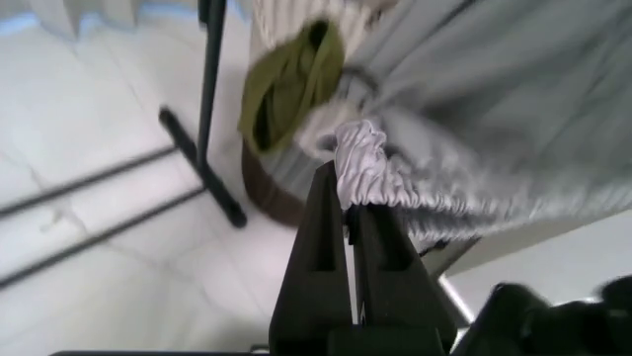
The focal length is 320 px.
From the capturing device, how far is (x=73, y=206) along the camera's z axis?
0.71 m

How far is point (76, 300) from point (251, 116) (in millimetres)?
521

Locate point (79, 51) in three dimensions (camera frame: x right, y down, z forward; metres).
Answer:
(-0.684, -0.366, 0.922)

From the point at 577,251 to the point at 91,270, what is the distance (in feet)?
3.15

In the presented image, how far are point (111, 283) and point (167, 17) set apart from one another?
35.22 inches

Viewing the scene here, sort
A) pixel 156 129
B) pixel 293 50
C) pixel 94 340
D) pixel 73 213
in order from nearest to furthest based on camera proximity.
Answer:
1. pixel 293 50
2. pixel 94 340
3. pixel 73 213
4. pixel 156 129

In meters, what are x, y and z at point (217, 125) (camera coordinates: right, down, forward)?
(-0.291, -0.159, 0.962)

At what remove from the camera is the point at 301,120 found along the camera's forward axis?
51.2 cm

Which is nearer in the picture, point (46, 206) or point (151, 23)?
point (46, 206)

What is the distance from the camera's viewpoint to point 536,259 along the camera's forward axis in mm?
646

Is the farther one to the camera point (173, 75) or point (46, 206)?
point (173, 75)

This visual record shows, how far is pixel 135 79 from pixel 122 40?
168 mm

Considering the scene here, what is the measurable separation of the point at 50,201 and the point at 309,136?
0.61m

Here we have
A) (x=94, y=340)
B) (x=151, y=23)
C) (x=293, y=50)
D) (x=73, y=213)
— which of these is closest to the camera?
(x=293, y=50)

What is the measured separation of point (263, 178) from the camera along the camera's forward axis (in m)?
0.75

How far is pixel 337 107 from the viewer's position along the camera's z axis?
20.08 inches

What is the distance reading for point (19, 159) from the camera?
726mm

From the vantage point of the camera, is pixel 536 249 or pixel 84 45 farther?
pixel 84 45

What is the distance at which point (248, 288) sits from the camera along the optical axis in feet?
2.50

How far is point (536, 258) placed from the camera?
0.64 meters

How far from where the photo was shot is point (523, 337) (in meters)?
0.37

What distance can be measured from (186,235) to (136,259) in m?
0.11

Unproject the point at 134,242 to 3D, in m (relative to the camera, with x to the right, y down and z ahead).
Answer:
(-0.408, 0.147, 0.722)
